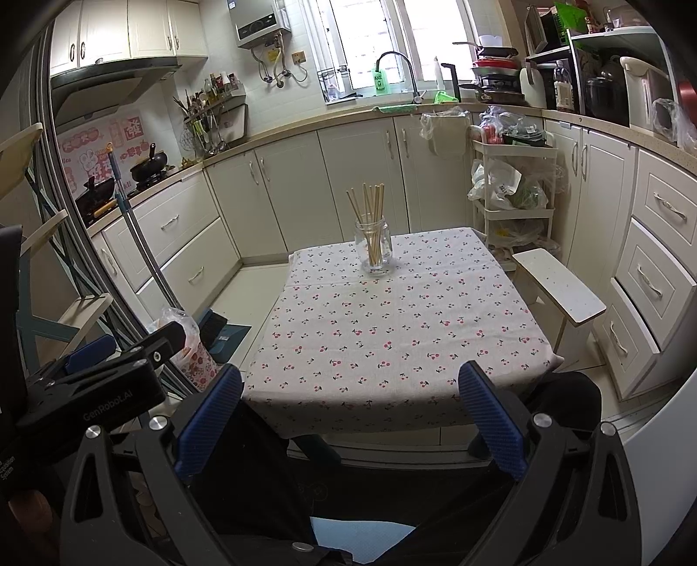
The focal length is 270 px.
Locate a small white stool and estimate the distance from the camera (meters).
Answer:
(562, 292), 0.641 meters

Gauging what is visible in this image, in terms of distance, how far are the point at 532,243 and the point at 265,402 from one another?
49.52 inches

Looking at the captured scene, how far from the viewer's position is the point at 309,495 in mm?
575

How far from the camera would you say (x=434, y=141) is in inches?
37.96

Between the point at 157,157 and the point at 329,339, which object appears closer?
the point at 329,339

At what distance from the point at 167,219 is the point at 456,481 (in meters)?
1.597

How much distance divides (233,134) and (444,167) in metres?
1.469

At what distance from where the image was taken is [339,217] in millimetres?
1424

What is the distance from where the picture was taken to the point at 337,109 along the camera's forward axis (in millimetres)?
1487

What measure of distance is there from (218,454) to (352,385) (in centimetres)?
25.1

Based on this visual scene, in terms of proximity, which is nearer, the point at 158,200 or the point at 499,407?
the point at 499,407

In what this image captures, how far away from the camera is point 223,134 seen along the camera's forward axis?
1.550 m

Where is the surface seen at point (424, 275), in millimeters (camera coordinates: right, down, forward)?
(164, -36, 578)

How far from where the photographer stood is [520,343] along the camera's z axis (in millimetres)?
366

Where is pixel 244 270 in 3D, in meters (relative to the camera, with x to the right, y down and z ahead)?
(-0.722, -0.144, 1.712)

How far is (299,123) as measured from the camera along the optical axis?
1503 mm

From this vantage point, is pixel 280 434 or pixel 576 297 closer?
pixel 280 434

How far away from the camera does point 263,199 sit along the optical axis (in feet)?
4.657
